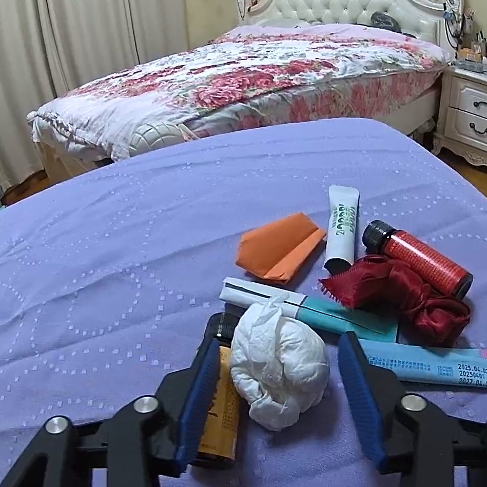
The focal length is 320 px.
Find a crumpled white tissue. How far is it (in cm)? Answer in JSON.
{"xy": [280, 366], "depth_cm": 10.8}
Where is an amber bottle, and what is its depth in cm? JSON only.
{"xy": [223, 414], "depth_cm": 11.0}
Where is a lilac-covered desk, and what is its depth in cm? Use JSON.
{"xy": [18, 291], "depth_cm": 19.5}
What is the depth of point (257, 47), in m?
1.292
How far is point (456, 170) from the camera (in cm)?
148.8
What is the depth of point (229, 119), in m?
0.536
